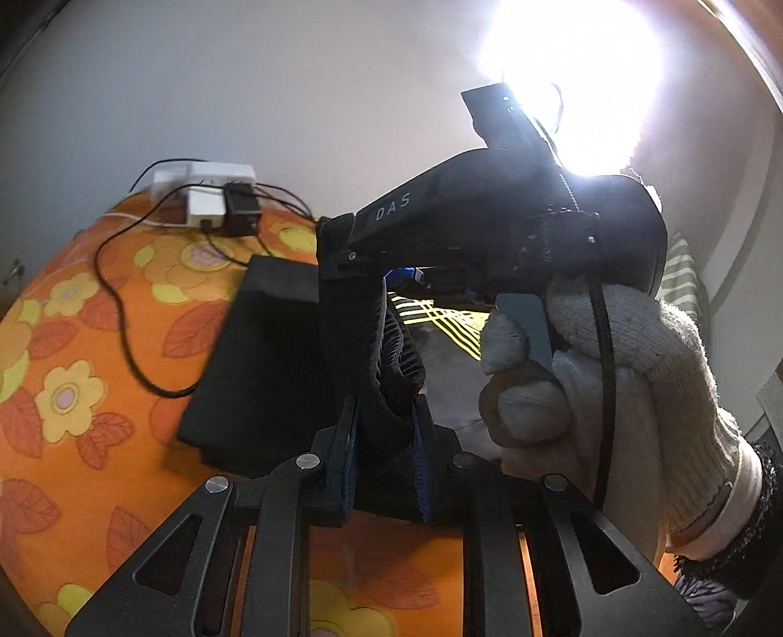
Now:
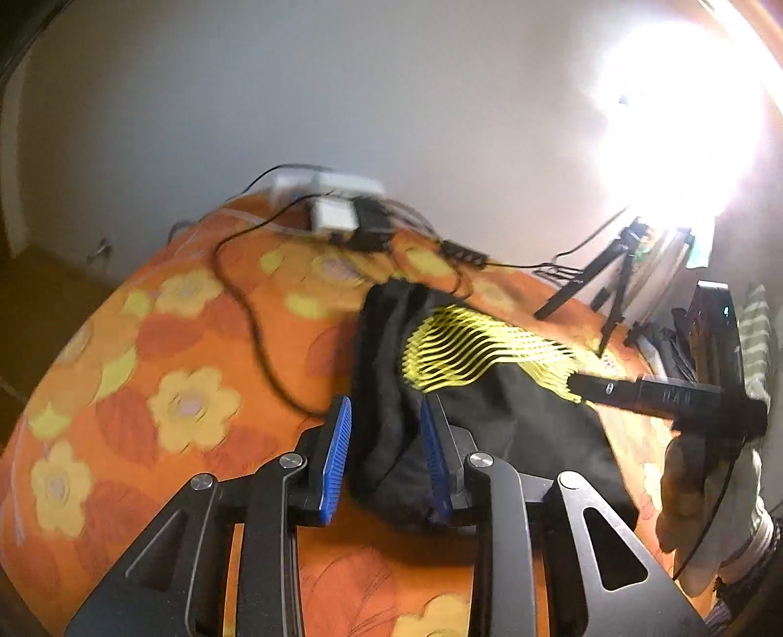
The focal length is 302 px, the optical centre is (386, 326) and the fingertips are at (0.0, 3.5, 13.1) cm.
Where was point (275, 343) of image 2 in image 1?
[138, 331]
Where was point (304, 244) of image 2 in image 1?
[177, 236]
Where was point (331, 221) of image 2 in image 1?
[200, 209]
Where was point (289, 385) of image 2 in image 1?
[147, 368]
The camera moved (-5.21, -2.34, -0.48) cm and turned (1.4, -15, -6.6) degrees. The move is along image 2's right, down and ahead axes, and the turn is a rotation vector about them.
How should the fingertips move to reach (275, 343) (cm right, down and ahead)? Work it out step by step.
Match in image 1: (138, 331)
Lens distortion: too large to triangulate
Depth by eye ≈ 21.8 cm
Right of the camera ≈ -8.4 cm
Down from the camera ≈ 1.3 cm
Offset = (right, down, depth) − fingertips = (-8.4, 1.3, 21.8) − (0.0, 3.5, 13.1) = (-8.4, -2.2, 8.7) cm
Between the fingers? no
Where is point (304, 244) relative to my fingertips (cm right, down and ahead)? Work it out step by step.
Match in image 1: (177, 236)
Lens distortion: too large to triangulate
Depth by eye ≈ 33.6 cm
Right of the camera ≈ -9.6 cm
Down from the camera ≈ -9.6 cm
Offset = (right, down, depth) − fingertips = (-9.6, -9.6, 33.6) − (0.0, 3.5, 13.1) = (-9.6, -13.1, 20.5) cm
Between the fingers? no
